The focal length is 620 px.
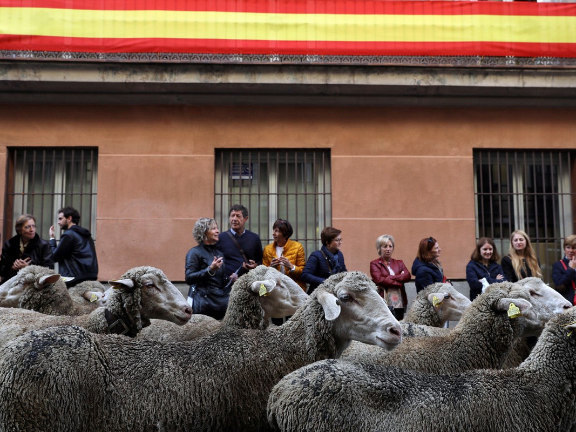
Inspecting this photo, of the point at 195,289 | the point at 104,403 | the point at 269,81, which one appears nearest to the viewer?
the point at 104,403

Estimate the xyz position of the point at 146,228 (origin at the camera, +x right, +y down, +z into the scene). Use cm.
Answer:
(-216, 19, 955)

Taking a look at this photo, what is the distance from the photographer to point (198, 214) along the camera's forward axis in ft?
31.5

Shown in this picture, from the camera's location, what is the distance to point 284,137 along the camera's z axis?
9.82m

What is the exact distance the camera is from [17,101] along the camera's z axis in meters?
9.61

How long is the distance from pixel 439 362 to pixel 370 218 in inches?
209

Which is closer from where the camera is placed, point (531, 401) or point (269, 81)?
point (531, 401)

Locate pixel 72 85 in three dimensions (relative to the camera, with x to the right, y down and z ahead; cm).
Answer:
(-323, -196, 938)

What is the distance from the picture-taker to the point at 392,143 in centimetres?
986

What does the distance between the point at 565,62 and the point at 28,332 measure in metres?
9.13

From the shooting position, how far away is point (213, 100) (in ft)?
31.9

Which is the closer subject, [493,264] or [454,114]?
[493,264]

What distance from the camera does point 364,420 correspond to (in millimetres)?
3089

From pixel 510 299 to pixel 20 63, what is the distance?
25.7ft

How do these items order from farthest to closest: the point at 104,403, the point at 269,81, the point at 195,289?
the point at 269,81 > the point at 195,289 > the point at 104,403

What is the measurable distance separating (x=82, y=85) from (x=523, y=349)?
721cm

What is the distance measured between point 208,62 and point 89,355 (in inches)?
263

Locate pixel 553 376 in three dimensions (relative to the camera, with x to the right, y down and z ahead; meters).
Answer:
(1.53, 0.92, 3.57)

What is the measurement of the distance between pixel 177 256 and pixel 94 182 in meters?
1.77

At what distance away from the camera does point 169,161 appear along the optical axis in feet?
31.8

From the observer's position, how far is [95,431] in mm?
3321

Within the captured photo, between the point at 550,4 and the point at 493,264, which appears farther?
the point at 550,4

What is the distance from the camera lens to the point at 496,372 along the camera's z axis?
353 cm
